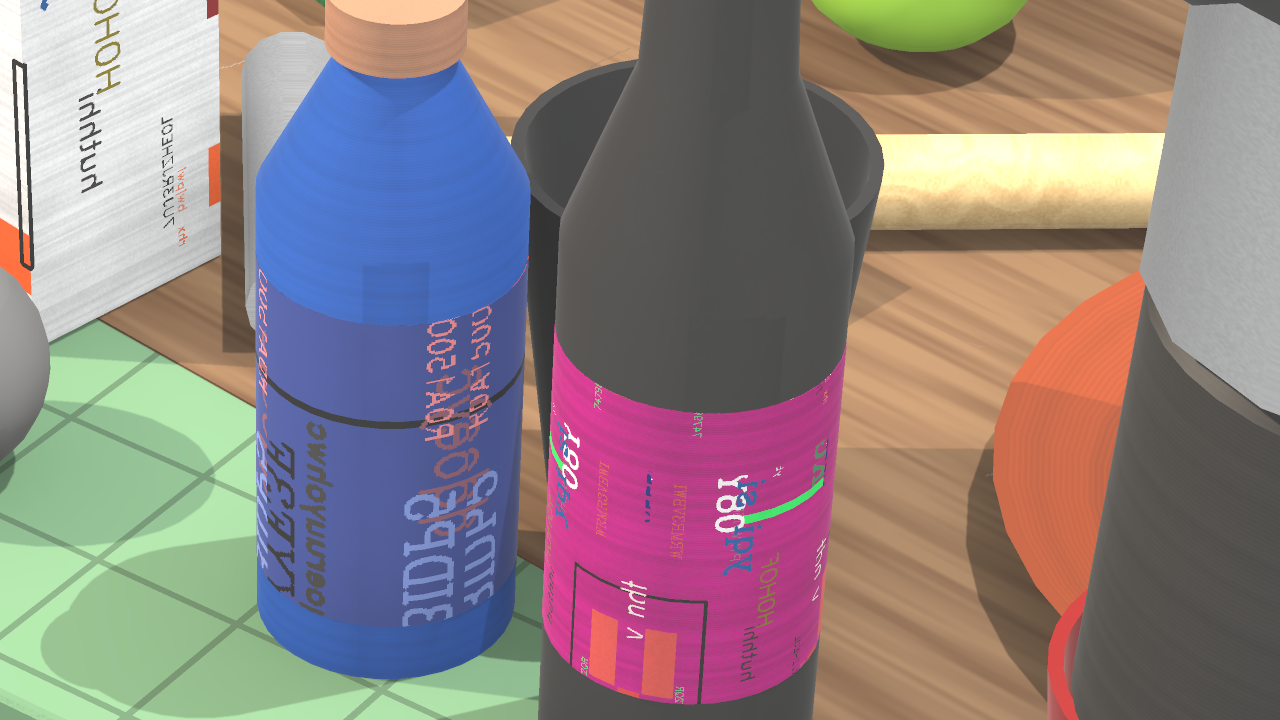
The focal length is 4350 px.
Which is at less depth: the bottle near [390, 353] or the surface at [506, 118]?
bottle near [390, 353]
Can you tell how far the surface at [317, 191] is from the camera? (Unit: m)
0.914
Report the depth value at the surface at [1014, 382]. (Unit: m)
1.050
